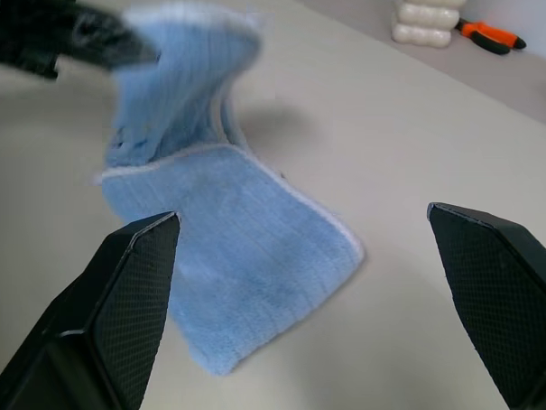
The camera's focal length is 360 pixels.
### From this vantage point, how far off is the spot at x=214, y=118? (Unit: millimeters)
around 304 mm

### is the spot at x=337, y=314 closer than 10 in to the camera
yep

